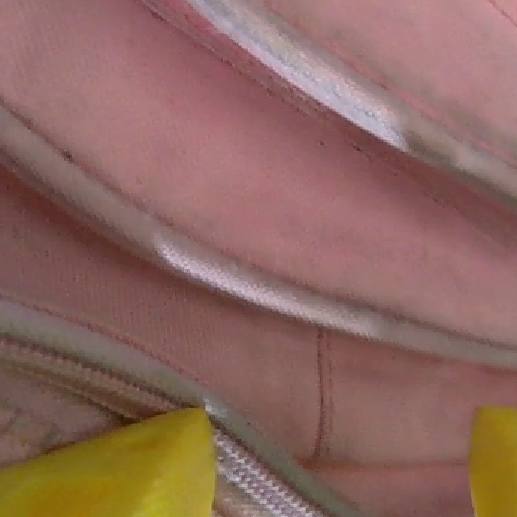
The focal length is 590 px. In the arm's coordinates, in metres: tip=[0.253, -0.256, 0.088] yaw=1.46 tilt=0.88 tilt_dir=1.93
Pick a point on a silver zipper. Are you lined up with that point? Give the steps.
Silver zipper: pixel (260, 496)
Going straight down, the gripper lands at: (286, 411)
Error right in the picture ≈ -0.010 m
Error up in the picture ≈ -0.009 m
Picture right, in the arm's axes = (cos(yaw), sin(yaw)) = (cos(1.46), sin(1.46)) = (0.111, 0.994)
Picture up, in the arm's axes = (-sin(yaw), cos(yaw)) = (-0.994, 0.111)
Move = error right × picture right + error up × picture up = -0.010 × (0.111, 0.994) + (-0.009) × (-0.994, 0.111) = (0.008, -0.011) m
Goal = tip + move = (0.253, -0.256) + (0.008, -0.011) = (0.261, -0.267) m
Distance to move = √(0.008² + (-0.011)²) = 0.014 m
Lined up (within 0.02 m)? 0.014 < 0.02, so yes
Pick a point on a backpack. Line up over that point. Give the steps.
Backpack: pixel (342, 160)
Going straight down, the gripper lands at: (286, 411)
Error right in the picture ≈ 0.017 m
Error up in the picture ≈ 0.043 m
Picture right, in the arm's axes = (cos(yaw), sin(yaw)) = (cos(1.46), sin(1.46)) = (0.111, 0.994)
Picture up, in the arm's axes = (-sin(yaw), cos(yaw)) = (-0.994, 0.111)
Move = error right × picture right + error up × picture up = 0.017 × (0.111, 0.994) + 0.043 × (-0.994, 0.111) = (-0.041, 0.022) m
Goal = tip + move = (0.253, -0.256) + (-0.041, 0.022) = (0.212, -0.234) m
Distance to move = √((-0.041)² + 0.022²) = 0.047 m
Lined up before moving (within 0.02 m)? 0.047 ≥ 0.02, so no
